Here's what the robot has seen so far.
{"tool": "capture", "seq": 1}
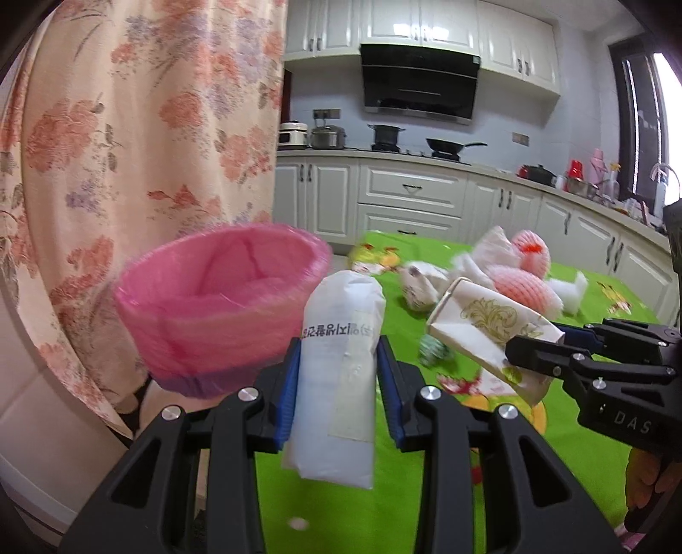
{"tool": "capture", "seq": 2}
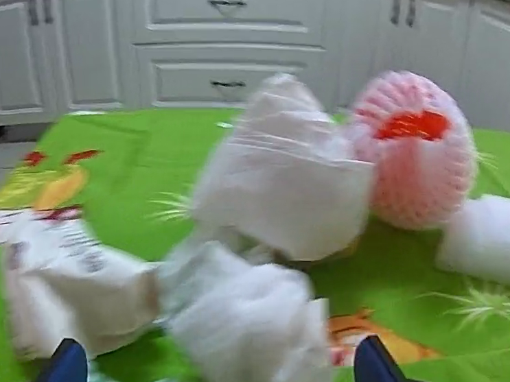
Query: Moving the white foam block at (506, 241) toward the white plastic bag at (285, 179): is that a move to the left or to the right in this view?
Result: left
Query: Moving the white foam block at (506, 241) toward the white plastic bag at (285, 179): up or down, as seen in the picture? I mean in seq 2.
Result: up
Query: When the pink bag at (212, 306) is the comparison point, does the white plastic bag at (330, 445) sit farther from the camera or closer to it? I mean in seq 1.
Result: closer
